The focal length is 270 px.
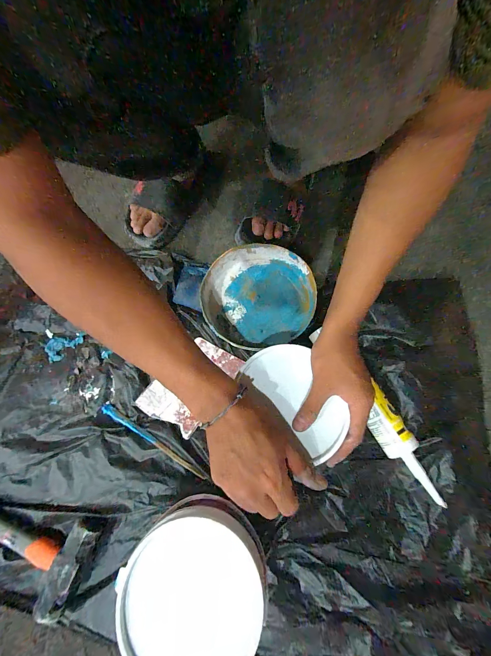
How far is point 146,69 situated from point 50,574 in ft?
2.48

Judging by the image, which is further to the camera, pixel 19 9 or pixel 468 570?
pixel 468 570

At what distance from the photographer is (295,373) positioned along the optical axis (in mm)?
335

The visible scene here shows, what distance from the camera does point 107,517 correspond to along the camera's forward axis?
390 millimetres

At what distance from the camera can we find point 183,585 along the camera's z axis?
27.3cm

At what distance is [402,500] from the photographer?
394 mm

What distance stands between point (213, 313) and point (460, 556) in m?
0.51

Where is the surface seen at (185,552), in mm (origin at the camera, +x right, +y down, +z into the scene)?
(-64, 240, 285)

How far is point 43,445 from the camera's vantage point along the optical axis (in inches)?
17.15

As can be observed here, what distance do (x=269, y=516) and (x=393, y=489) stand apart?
0.24 metres

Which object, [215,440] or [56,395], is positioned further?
[56,395]

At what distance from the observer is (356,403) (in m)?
0.30

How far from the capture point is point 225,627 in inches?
10.05

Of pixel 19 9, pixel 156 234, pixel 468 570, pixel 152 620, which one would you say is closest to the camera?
pixel 152 620

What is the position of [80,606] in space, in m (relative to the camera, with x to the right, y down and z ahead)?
(-0.217, 0.365, 0.350)

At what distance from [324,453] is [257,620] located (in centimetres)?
16.4

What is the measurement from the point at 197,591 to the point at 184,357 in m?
0.24

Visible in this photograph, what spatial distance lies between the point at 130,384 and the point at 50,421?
0.477 ft

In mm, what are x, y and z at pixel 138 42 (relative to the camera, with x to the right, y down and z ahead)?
(-166, -444, 415)

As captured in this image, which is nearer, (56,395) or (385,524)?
(385,524)

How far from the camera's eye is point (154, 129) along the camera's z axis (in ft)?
1.57

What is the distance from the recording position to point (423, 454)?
1.322 feet

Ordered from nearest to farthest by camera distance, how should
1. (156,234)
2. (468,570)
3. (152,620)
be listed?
(152,620) < (468,570) < (156,234)
